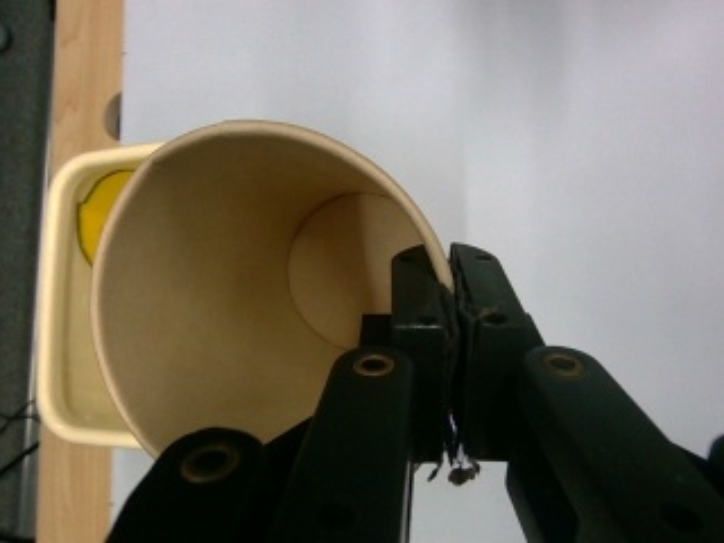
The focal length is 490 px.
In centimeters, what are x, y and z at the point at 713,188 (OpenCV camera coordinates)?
(24.1, -5.7, 31.9)

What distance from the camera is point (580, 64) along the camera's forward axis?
0.351m

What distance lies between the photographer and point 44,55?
1.408 m

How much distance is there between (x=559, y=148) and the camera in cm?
35.0

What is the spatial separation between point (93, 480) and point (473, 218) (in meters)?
0.410

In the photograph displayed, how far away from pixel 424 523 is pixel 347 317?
0.808 feet

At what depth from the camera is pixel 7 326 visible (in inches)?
53.40

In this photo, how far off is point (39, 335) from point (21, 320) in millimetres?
1296

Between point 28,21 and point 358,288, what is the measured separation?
1.719 metres

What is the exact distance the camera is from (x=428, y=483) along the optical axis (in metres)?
0.353

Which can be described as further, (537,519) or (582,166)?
(582,166)

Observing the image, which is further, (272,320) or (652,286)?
(652,286)

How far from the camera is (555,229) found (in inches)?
13.62

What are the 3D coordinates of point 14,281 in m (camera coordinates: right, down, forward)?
(-0.924, 0.027, 1.365)

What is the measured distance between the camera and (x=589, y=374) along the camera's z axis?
2.70 inches

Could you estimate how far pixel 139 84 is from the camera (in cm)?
45.9

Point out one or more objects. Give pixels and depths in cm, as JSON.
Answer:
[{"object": "tan paper cup", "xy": [243, 281], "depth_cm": 15.7}]

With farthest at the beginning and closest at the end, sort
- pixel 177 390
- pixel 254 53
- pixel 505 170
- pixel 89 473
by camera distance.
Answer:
pixel 89 473
pixel 254 53
pixel 505 170
pixel 177 390
